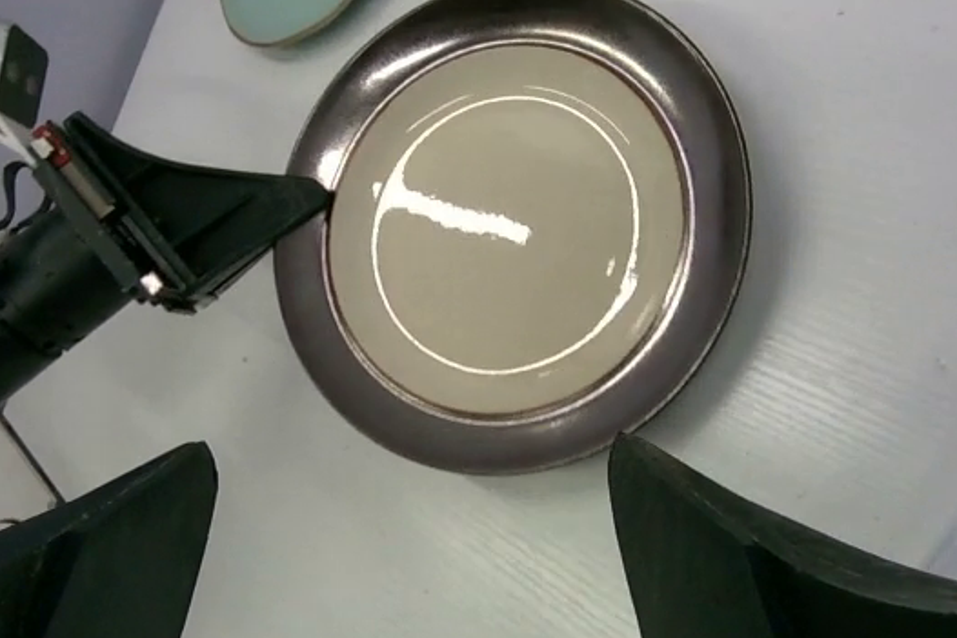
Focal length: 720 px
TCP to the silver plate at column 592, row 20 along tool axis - 23cm.
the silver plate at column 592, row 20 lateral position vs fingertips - Right: 7cm.
